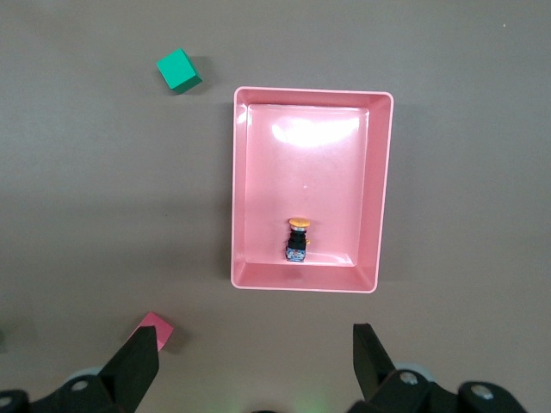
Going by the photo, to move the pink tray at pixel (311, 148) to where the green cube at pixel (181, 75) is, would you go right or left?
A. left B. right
A
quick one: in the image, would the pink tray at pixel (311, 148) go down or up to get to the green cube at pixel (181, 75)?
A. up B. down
A
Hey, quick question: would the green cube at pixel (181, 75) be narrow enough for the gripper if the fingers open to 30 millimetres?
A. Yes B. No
B
